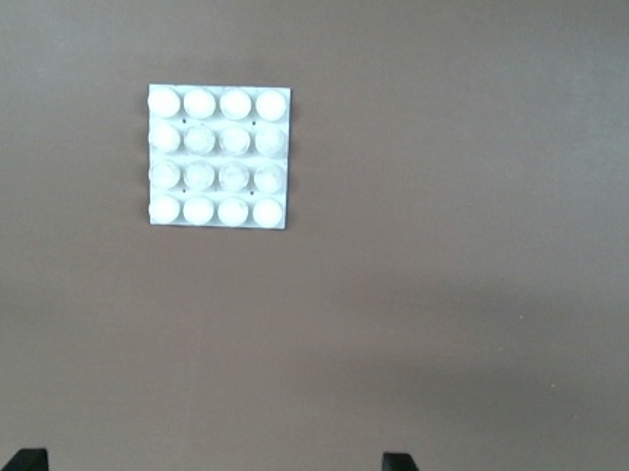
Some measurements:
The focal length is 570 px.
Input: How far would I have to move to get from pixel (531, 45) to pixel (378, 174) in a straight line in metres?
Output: 0.171
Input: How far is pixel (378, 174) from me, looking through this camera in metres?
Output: 0.532
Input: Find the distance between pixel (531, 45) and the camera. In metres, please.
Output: 0.519
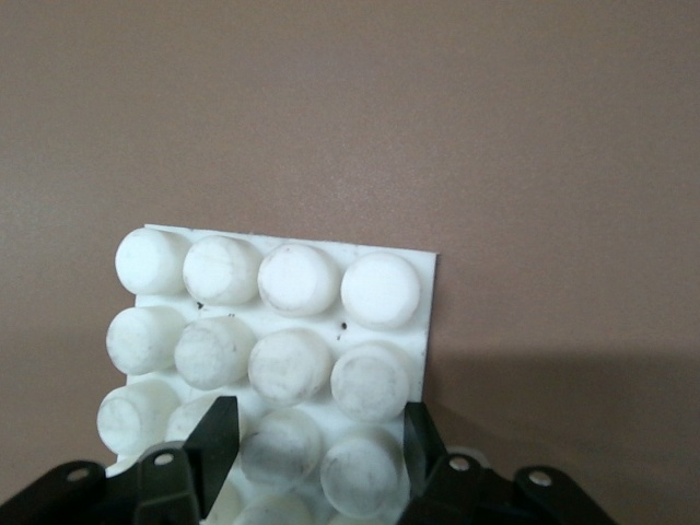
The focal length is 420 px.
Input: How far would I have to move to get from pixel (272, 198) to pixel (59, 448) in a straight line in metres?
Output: 0.161
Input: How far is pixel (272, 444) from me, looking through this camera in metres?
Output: 0.156
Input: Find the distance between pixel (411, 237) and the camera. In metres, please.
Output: 0.164
